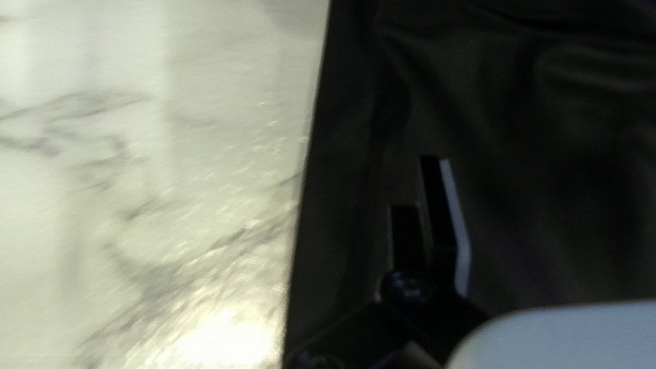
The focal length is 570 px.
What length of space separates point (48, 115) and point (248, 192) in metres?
0.102

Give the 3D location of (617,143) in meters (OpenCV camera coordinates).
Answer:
(0.117, -0.017, 0.223)

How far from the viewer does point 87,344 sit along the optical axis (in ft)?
0.879

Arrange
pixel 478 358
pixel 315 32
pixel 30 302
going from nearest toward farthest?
pixel 478 358, pixel 315 32, pixel 30 302

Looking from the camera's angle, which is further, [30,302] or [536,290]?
[30,302]

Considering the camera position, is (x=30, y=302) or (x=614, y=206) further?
(x=30, y=302)

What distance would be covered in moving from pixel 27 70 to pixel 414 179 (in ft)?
0.614

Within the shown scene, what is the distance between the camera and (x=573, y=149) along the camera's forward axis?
0.745 ft

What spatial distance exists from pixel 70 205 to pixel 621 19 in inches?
9.87

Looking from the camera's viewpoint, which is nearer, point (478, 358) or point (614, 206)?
point (478, 358)

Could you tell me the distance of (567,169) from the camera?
227 mm

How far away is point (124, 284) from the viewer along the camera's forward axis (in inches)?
10.46

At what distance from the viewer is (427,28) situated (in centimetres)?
24.0

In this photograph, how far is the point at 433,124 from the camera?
9.29 inches

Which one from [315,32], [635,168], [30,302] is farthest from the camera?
[30,302]

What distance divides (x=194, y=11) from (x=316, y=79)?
65mm

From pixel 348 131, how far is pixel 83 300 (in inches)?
5.65

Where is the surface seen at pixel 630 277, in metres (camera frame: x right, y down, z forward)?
(0.119, 0.037, 0.218)

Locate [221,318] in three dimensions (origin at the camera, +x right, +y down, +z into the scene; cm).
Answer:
(-4.7, 5.9, 25.7)

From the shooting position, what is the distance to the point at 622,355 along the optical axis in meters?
0.068

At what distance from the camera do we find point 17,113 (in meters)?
0.277

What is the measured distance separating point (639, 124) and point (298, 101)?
142mm

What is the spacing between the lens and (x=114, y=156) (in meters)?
0.268
